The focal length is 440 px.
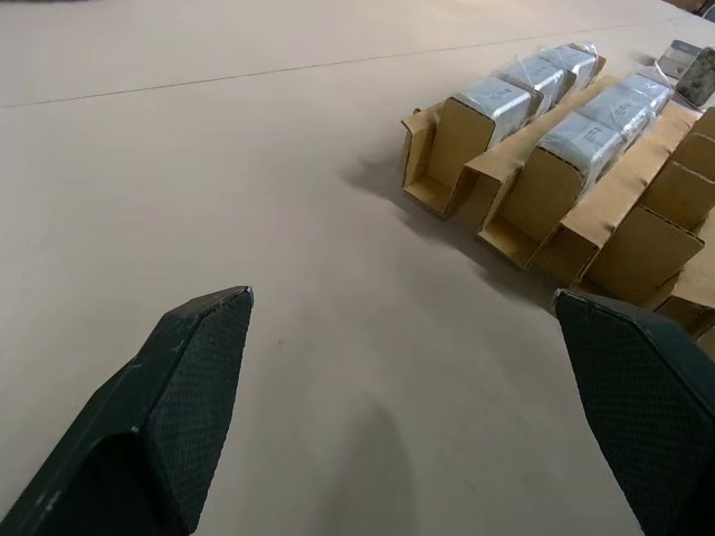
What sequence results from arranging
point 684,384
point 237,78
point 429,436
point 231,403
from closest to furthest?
point 684,384 → point 231,403 → point 429,436 → point 237,78

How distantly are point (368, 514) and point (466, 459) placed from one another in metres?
0.032

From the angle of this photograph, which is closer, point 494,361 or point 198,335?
point 198,335

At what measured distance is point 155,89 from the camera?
0.221 m

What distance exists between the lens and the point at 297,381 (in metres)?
0.130

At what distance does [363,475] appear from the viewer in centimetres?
11.6

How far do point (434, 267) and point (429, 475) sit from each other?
0.272ft

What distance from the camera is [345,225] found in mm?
184

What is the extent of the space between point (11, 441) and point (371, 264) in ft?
0.391

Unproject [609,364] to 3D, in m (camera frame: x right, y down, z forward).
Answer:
(0.044, 0.017, 0.078)

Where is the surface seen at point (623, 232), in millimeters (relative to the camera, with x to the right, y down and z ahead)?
(103, -14, 170)

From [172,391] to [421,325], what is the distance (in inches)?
4.14

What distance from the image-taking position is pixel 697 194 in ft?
0.602

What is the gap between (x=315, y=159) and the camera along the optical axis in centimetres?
21.1

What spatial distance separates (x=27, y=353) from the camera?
0.119m

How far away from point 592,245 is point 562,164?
0.034 meters

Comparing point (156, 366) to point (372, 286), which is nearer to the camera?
point (156, 366)

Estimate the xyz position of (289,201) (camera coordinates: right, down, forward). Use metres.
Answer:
(-0.029, -0.029, 0.186)

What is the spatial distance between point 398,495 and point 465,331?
0.063 m

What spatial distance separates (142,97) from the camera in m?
0.214

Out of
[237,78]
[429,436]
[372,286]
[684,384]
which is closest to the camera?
[684,384]

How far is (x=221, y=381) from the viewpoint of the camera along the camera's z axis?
0.079 m

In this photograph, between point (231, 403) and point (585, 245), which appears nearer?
point (231, 403)
